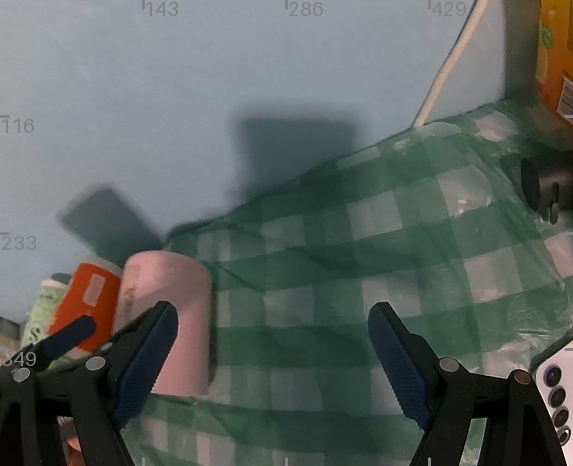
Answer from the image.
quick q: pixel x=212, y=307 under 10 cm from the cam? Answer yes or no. no
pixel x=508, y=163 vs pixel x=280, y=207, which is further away I think pixel x=280, y=207.
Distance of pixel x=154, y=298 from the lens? I'd estimate 16.0 cm.
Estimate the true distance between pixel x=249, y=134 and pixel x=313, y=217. Best guess: 7.5 cm.
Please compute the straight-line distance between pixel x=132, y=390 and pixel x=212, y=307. 15.1 cm
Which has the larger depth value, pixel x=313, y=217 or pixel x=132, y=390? Probably pixel x=313, y=217.
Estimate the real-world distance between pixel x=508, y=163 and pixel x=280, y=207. About 17.8 cm.
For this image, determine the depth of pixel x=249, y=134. I'd say 18.8 cm.
